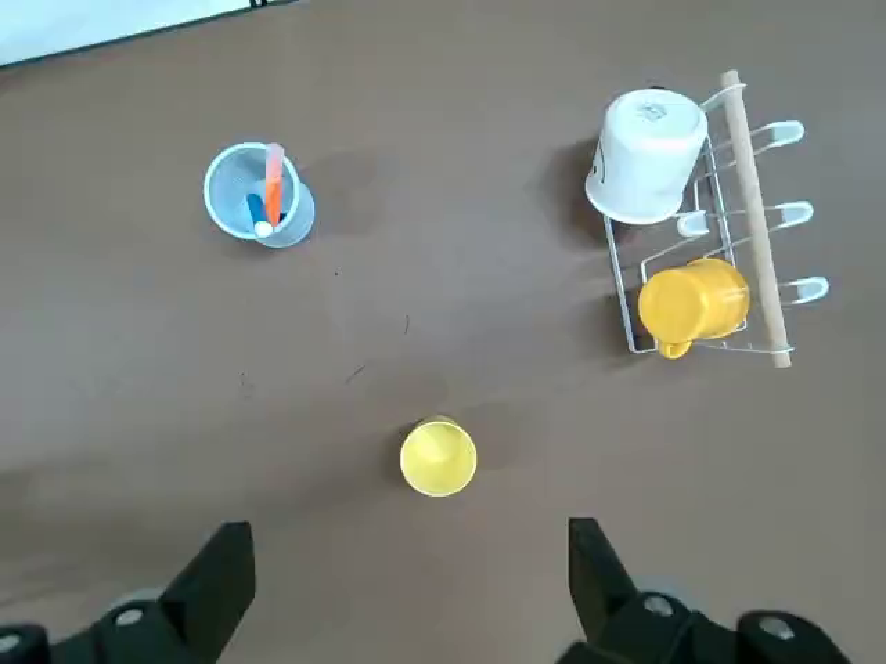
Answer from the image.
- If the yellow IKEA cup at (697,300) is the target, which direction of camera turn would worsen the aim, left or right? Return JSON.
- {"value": "left"}
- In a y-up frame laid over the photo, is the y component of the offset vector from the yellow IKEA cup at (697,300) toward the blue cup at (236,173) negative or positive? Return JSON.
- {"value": "positive"}
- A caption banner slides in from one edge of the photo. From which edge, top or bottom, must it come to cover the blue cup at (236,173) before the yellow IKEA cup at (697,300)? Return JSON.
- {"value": "top"}
